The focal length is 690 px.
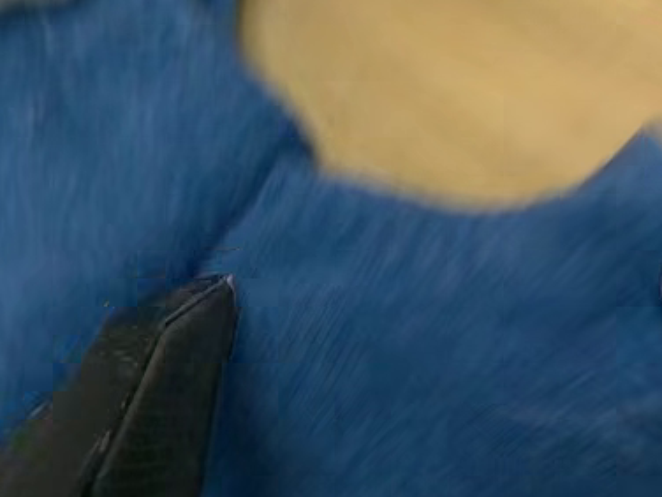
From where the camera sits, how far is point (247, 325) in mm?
106

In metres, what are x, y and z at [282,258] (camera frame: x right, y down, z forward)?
(-0.008, 0.001, 0.110)

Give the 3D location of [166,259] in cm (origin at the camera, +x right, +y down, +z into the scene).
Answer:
(-2.5, 0.2, 11.0)

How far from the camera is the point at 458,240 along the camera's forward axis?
0.356 feet

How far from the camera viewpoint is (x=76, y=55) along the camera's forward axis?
0.432 ft

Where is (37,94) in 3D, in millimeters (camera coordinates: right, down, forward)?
(-53, -28, 129)

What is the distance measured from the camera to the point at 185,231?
0.112 metres

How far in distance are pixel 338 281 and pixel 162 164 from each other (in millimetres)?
36

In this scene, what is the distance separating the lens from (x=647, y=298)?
0.101m

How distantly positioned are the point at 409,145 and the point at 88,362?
81 mm

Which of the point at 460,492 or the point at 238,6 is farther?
the point at 238,6

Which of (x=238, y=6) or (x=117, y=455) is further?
(x=238, y=6)

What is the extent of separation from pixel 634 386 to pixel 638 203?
0.029m

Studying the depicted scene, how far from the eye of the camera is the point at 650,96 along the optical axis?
139mm

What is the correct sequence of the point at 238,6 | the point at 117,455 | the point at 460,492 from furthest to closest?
the point at 238,6, the point at 460,492, the point at 117,455

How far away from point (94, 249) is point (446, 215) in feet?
0.183

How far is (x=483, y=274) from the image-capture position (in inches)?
4.10

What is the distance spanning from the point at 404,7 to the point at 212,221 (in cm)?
7.3

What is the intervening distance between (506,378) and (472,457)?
0.012 m

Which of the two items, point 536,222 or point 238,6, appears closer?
point 536,222

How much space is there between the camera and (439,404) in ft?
0.318

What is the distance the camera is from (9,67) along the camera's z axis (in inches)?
5.22

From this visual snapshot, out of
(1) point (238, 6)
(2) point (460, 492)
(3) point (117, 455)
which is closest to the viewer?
(3) point (117, 455)
